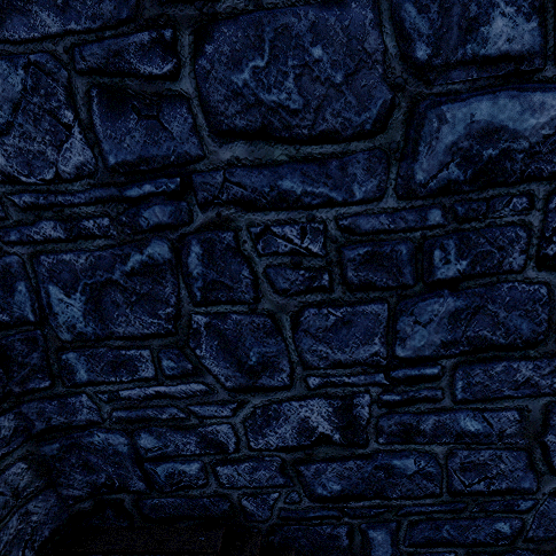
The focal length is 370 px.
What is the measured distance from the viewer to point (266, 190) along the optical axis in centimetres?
252

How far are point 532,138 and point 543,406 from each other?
6.85 feet

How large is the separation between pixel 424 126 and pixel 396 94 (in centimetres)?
27

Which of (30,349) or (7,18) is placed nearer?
(7,18)

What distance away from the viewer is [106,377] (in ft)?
10.5

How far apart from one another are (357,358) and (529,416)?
1.50 m

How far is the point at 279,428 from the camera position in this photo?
3217mm

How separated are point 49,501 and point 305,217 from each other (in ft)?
11.7

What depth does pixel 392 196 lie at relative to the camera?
2.46m

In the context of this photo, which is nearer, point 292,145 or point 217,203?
point 292,145

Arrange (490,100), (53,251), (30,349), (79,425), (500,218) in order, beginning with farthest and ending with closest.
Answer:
1. (79,425)
2. (30,349)
3. (53,251)
4. (500,218)
5. (490,100)

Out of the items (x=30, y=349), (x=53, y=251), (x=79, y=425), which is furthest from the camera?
(x=79, y=425)

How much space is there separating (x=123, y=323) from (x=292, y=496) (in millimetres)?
2263

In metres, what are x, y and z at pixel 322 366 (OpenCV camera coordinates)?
(0.36, 0.72, 2.96)

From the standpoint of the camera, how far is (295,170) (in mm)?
2457

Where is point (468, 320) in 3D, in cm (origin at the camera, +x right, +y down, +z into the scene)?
(142, 32, 271)

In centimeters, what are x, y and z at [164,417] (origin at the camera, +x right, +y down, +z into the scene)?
(-101, 125, 329)

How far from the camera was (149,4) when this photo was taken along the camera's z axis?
2.21m

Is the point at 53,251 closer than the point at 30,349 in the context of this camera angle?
Yes

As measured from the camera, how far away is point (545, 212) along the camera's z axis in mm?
2402

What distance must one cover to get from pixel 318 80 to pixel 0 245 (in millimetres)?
2626

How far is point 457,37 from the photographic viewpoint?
2116 millimetres

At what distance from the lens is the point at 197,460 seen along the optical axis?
3.43 meters
